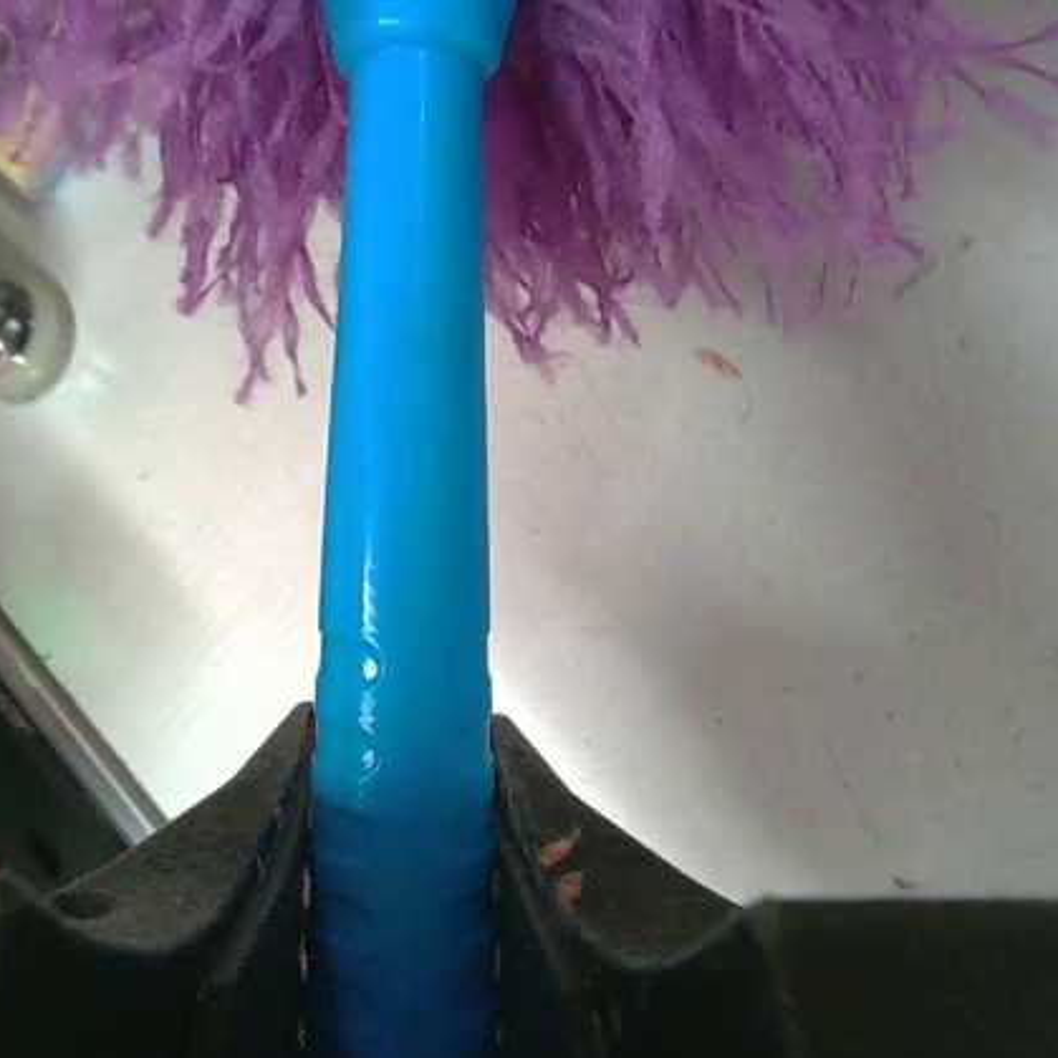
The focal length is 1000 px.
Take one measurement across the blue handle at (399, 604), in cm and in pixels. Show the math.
Actual size ≈ 1.9 cm
Edge pixels: (320, 604), (487, 606)
Apparent size = √((487 - 320)² + (606 - 604)²) = 167 px
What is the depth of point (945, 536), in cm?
19.9
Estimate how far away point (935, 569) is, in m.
0.199
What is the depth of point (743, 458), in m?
0.215
